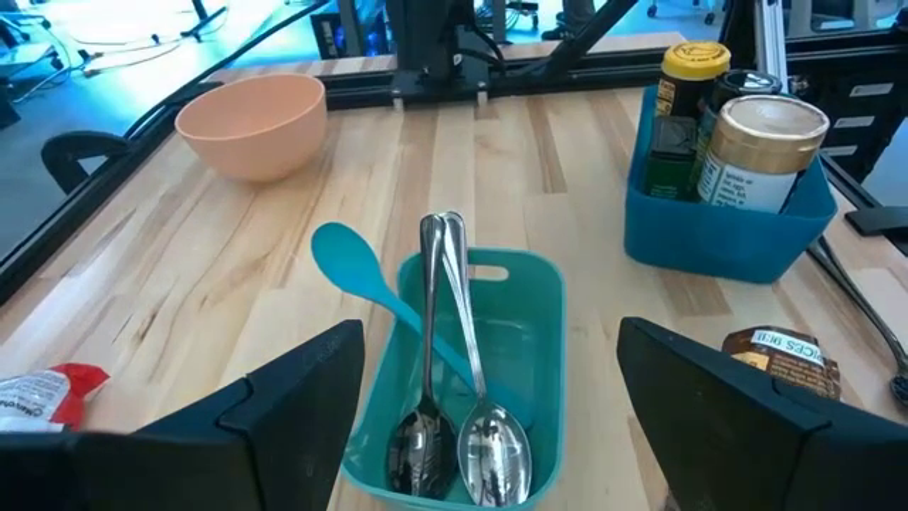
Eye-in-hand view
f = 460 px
Looking at the orange bowl at 257,141, how wide is it? [centimetres]
=> 14.3
If you stretched a string from the metal utensil at 830,260 straight to the metal spoon at 493,442, how long would it be? [centimetres]
=> 29.3
The orange bowl at 257,141 or the metal utensil at 830,260: which one is nearer the camera?
=> metal utensil
Compare the teal spoon at 342,250 with the metal spoon at 493,442: which one is closer to the camera?
=> metal spoon
